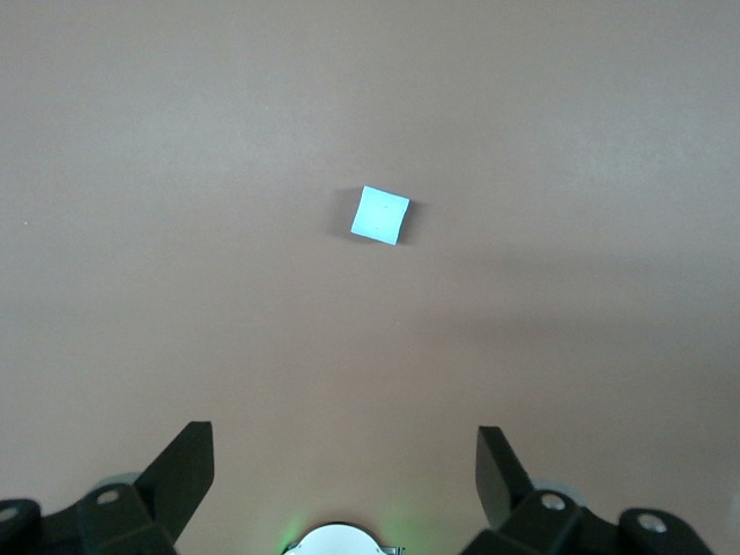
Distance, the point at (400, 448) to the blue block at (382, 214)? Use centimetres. 36.2 cm
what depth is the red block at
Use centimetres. not in view
